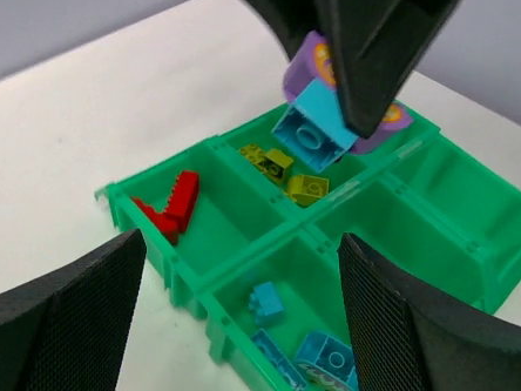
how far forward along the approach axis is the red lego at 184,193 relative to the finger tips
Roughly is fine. About 9 in
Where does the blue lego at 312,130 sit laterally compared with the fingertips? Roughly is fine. Right by 1 in
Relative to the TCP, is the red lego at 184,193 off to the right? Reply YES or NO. NO
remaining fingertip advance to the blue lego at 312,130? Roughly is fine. About 3 in
